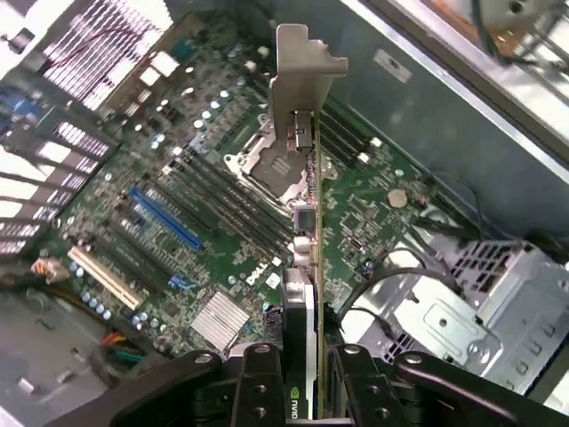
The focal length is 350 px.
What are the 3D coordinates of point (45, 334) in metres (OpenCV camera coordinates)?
(-0.195, 0.095, 0.283)

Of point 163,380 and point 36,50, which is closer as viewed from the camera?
point 163,380

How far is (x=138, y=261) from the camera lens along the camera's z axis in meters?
0.354

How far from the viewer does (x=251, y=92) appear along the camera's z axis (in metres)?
0.367

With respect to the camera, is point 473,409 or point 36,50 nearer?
point 473,409

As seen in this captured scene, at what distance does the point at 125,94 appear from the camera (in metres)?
0.343

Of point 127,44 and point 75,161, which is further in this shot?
point 127,44

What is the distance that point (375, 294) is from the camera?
36.6cm

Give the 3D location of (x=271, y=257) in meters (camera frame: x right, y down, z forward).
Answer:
(-0.012, 0.039, 0.345)

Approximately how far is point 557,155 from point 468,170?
0.085 meters

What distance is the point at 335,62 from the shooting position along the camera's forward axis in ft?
0.396

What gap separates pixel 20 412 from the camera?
0.211 m

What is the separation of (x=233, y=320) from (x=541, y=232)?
0.291 meters

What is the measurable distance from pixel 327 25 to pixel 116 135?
0.233m

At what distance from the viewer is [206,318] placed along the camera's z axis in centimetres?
34.4

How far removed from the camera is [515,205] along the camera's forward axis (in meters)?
0.296

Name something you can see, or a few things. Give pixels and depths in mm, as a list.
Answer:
- CPU socket (271, 164): 361 mm
- motherboard (179, 178): 357 mm

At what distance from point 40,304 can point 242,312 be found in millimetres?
179
